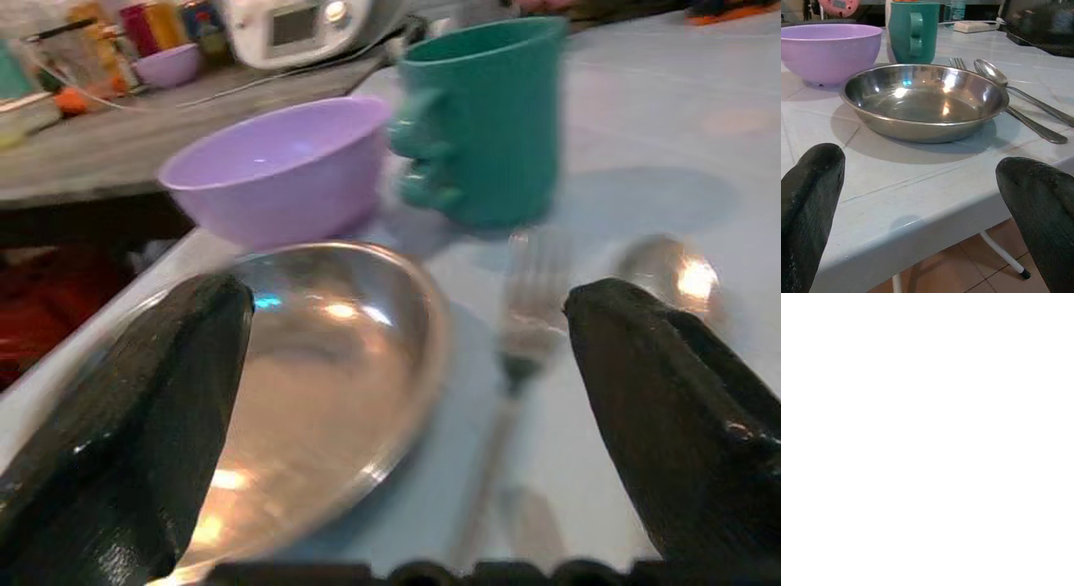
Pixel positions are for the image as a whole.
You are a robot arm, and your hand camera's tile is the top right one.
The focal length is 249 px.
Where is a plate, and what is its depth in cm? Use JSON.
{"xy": [923, 101], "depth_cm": 26.7}
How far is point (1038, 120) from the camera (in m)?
0.249
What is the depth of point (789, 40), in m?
0.263
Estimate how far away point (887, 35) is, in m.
0.364
